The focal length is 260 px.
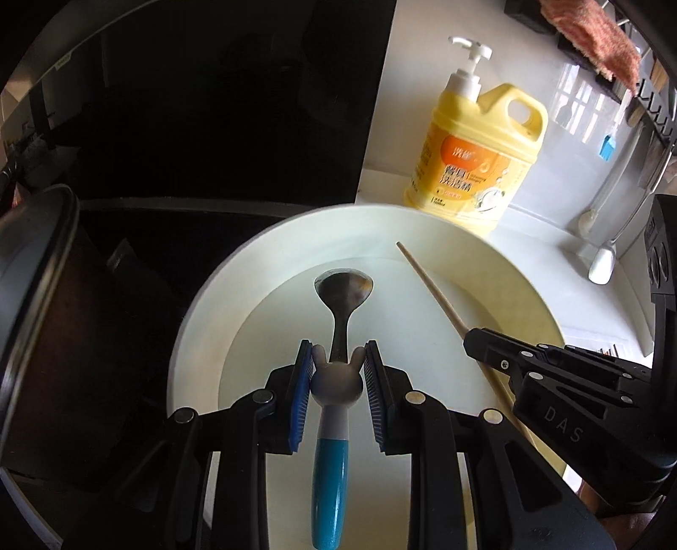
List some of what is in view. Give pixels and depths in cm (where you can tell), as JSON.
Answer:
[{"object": "wall", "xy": [609, 178]}, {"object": "white bowl", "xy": [423, 224], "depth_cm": 21.9}, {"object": "metal spoon", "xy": [342, 292], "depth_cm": 13.9}]

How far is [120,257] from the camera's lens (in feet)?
0.58

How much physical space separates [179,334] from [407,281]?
0.19 metres

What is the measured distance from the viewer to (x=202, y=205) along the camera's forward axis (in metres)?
0.30

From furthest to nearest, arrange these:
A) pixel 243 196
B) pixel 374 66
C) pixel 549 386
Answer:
pixel 243 196 > pixel 374 66 > pixel 549 386

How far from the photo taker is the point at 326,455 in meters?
0.08

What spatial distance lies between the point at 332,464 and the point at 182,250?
0.27 metres

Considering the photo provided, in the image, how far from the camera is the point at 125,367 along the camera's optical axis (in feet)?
0.36

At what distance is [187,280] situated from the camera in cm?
23.2

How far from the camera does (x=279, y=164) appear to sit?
260mm

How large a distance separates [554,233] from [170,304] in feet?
1.92

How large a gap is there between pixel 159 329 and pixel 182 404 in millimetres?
75

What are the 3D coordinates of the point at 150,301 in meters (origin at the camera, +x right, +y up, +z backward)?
(-0.148, -0.015, -0.166)

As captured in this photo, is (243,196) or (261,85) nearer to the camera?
(261,85)

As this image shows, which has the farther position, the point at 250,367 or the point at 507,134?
the point at 507,134

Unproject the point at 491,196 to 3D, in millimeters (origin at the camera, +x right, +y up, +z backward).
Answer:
(181, 102, -258)

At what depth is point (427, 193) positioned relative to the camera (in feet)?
0.89

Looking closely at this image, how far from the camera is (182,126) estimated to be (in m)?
0.21
